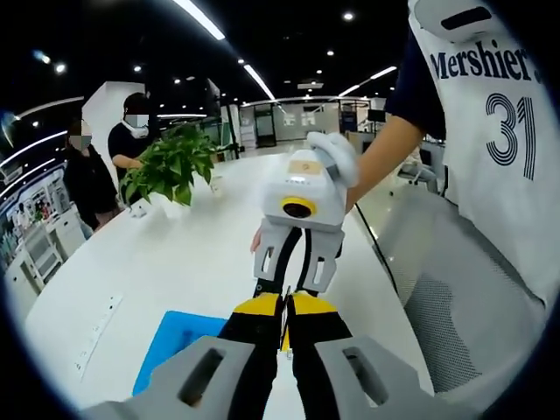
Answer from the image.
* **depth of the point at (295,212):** 0.150 m
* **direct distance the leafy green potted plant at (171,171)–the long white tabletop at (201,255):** 0.301 m
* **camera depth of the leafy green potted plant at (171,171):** 0.513 m
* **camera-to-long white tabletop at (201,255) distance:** 0.423 m
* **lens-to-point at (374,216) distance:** 2.056 m
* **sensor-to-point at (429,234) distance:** 0.260 m
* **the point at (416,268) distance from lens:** 0.269 m
